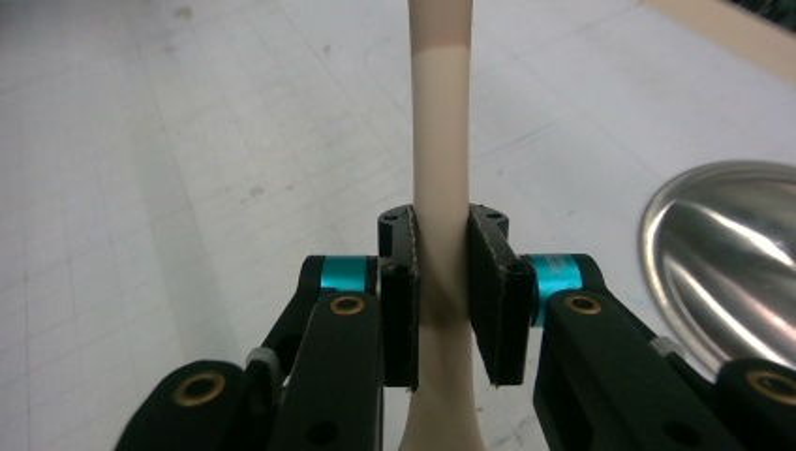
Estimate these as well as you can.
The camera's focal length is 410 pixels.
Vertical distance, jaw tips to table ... 9.5 centimeters
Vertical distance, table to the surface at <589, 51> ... 0.0 centimeters
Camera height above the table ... 19.4 centimeters
